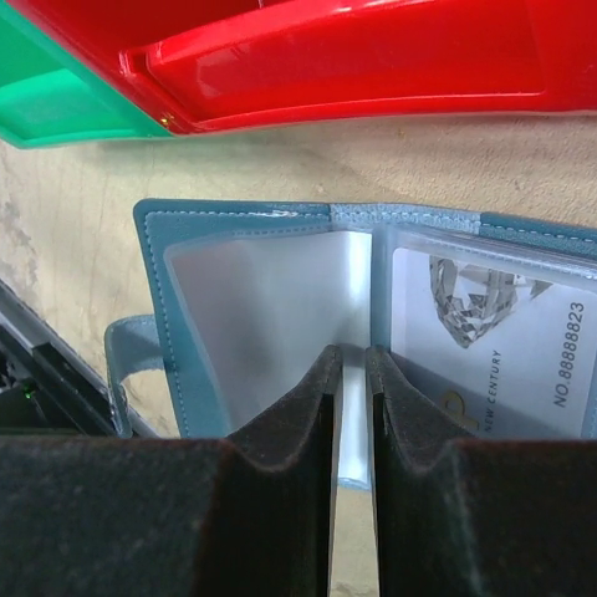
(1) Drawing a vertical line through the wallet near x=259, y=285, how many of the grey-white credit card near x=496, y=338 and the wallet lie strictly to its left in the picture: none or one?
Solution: none
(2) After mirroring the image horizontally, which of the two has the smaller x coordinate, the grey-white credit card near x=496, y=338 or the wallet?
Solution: the grey-white credit card
